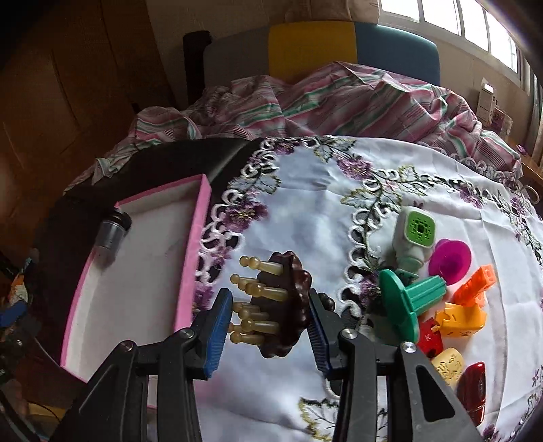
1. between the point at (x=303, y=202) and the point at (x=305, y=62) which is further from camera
the point at (x=305, y=62)
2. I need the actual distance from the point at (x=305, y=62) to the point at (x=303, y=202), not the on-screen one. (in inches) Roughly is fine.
30 inches
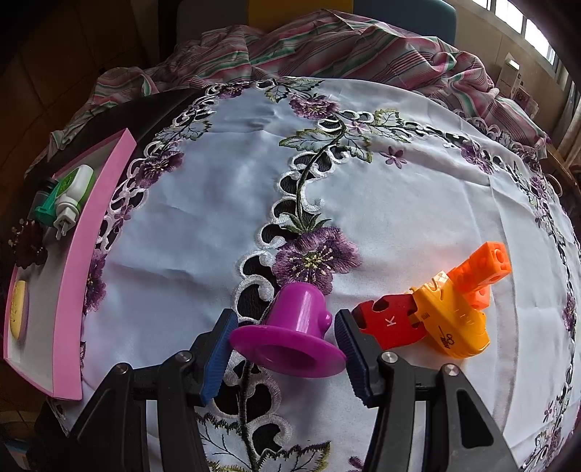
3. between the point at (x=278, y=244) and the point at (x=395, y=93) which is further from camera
the point at (x=395, y=93)
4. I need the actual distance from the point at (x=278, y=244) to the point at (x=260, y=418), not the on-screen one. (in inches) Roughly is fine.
4 inches
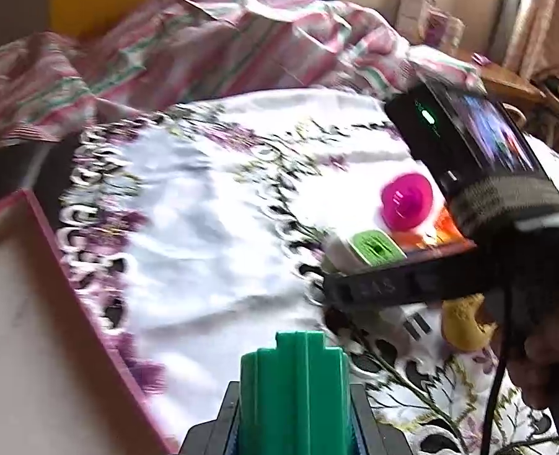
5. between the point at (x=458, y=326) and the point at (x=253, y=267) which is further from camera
the point at (x=253, y=267)
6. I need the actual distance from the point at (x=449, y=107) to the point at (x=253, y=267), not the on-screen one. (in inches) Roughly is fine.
7 inches
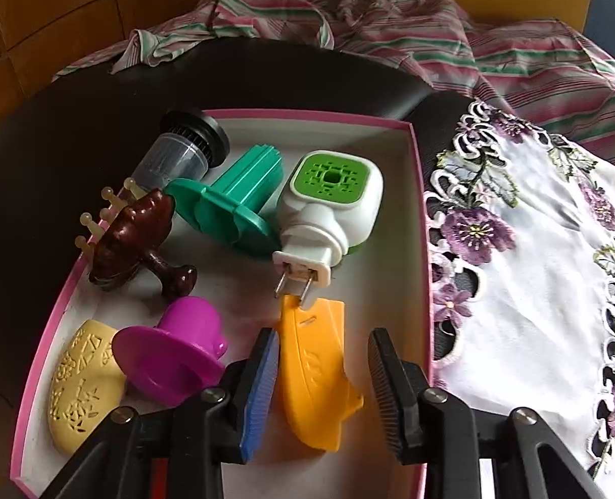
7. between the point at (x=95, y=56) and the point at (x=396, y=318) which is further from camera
the point at (x=95, y=56)
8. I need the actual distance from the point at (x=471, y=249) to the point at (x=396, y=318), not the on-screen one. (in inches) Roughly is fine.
3 inches
